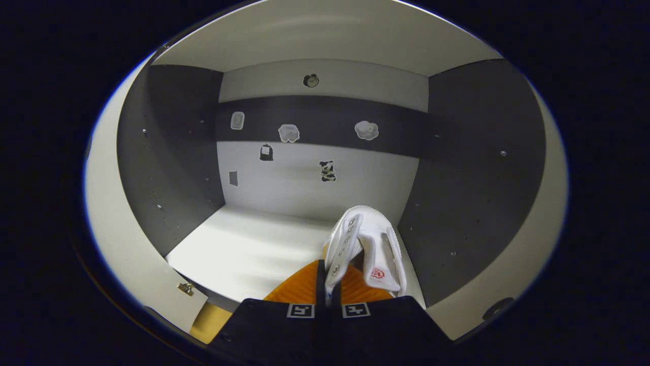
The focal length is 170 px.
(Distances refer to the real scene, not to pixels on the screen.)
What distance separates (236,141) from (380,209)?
404mm

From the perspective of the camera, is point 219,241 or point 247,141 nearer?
point 219,241

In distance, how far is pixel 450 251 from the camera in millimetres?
168

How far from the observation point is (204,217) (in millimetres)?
328

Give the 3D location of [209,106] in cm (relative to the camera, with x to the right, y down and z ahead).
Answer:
(-28.3, -22.1, 27.3)

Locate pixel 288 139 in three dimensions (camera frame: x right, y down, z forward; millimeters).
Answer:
(-83, -119, 337)

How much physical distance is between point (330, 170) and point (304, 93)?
200 mm

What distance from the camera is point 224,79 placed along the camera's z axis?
0.270 metres

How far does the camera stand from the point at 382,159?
1.100 ft

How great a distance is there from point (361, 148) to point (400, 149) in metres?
0.088

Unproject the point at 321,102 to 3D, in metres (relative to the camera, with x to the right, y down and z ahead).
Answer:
(-0.010, -0.197, 0.298)

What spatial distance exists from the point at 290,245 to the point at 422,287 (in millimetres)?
275

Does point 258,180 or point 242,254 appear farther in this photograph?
point 258,180

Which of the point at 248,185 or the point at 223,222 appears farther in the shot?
the point at 248,185

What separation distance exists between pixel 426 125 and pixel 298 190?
0.341 meters

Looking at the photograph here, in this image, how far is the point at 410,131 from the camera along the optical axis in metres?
0.300

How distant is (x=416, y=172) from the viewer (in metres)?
0.332

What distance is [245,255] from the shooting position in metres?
0.263

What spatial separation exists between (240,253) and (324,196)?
0.782ft

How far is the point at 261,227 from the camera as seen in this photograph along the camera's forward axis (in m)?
0.356

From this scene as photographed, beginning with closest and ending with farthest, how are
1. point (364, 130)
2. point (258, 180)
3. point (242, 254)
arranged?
point (242, 254), point (364, 130), point (258, 180)

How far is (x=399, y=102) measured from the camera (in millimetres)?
279

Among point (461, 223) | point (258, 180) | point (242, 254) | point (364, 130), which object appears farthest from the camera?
point (258, 180)
